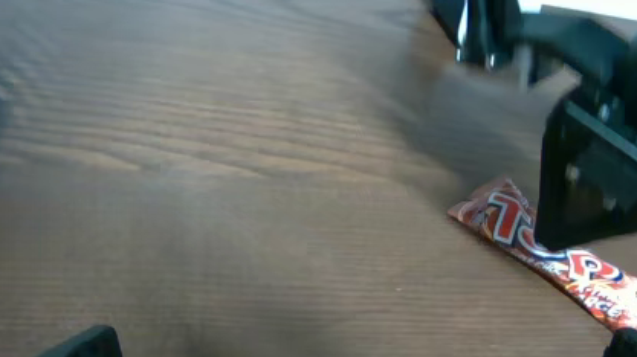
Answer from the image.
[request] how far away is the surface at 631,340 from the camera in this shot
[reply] It's 80 millimetres away.
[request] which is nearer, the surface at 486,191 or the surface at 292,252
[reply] The surface at 292,252.
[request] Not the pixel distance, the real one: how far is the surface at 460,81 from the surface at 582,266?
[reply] It comes to 215 millimetres.
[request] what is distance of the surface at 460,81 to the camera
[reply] Around 449 millimetres.
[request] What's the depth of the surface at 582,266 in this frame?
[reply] Maybe 293 millimetres.
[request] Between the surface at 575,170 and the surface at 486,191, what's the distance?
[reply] 119 millimetres or so.
